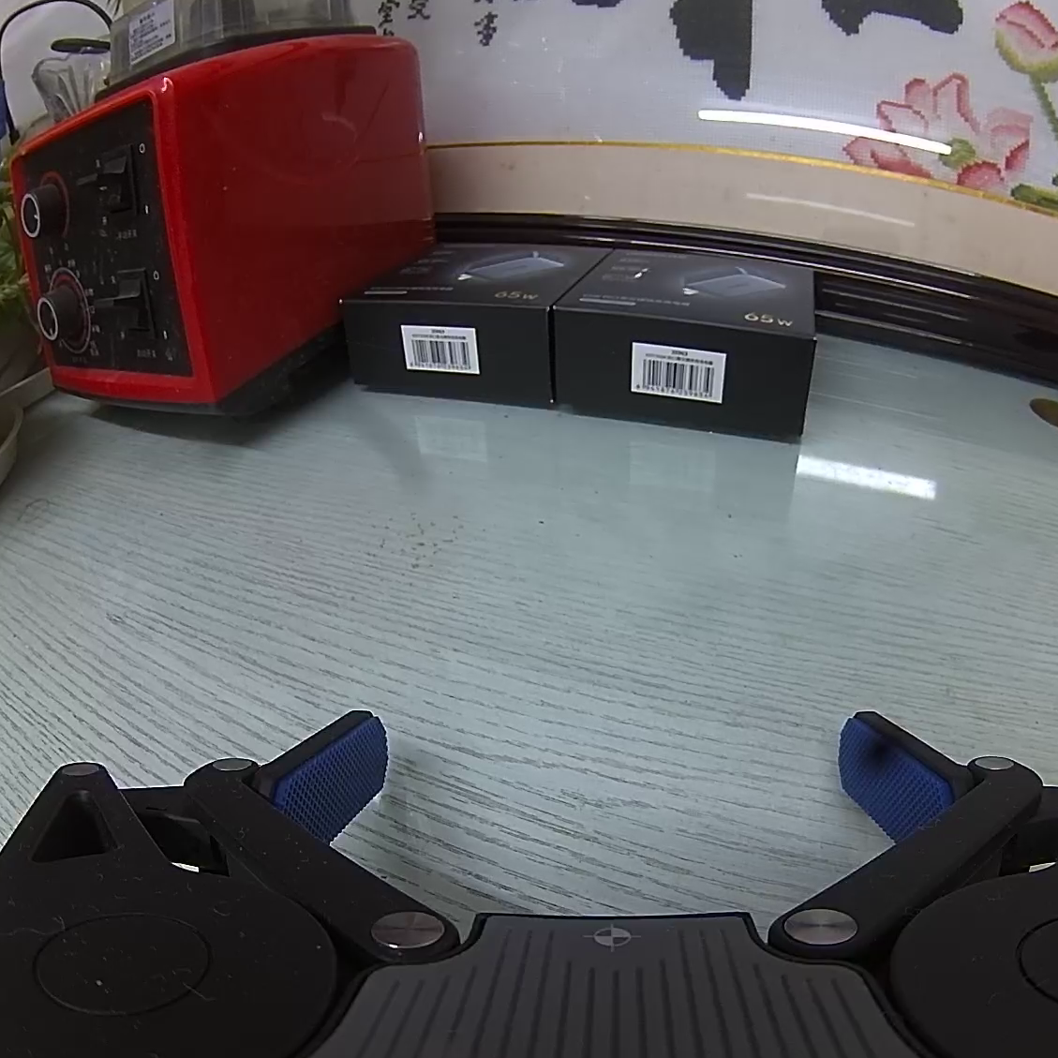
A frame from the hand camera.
the black box @ [685, 339] physical width	0.101 m
measured distance the red appliance @ [201, 216] to the black box @ [685, 339]	0.194 m
camera depth of the red appliance @ [201, 216]	0.207 m
